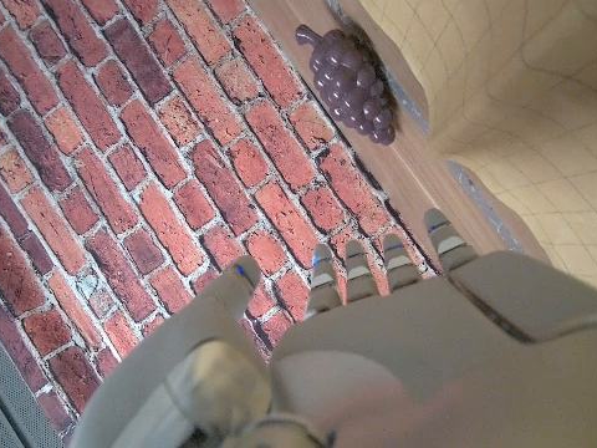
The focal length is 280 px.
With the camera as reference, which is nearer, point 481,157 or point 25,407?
point 481,157

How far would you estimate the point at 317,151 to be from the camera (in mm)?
543

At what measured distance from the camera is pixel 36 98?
0.623 meters

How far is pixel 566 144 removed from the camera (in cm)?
13.3

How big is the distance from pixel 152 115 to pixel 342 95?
47.6 centimetres

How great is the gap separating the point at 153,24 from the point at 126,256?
0.437 metres

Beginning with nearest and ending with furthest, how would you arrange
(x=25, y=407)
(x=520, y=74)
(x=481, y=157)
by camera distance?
(x=520, y=74) → (x=481, y=157) → (x=25, y=407)

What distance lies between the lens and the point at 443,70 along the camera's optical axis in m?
0.182

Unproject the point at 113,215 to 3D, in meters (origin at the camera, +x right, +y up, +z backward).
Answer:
(-0.374, 0.014, -0.596)

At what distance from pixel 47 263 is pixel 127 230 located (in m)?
0.196

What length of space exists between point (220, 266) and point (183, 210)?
12.8cm

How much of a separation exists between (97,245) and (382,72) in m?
0.620

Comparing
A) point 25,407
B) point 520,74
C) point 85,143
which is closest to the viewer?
point 520,74

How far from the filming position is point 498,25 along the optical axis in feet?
0.396

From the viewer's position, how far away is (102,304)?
59.9 cm

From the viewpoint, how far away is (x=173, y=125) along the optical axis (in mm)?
580

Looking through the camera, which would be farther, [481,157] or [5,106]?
[5,106]

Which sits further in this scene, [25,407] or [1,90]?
[25,407]

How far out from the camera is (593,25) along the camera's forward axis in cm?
8.3

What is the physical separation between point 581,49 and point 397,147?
0.860 ft

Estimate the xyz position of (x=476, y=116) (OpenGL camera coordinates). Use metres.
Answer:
(0.098, 0.054, -0.147)

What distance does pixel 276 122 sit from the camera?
0.554 metres

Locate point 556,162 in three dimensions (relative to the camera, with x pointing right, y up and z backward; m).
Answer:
(0.144, 0.031, -0.145)
